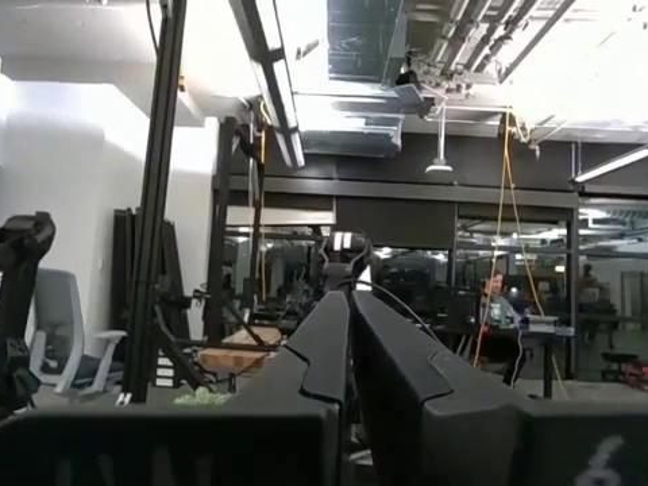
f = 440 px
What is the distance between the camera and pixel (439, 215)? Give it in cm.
Close to 506.3 cm.
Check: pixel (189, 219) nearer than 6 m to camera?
yes
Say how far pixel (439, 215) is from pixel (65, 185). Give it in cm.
Just about 384.6 cm.
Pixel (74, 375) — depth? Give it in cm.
That's 278.4 cm.
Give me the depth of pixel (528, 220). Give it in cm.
About 499.5 cm from the camera.
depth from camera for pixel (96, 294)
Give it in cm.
The depth is 381.9 cm.
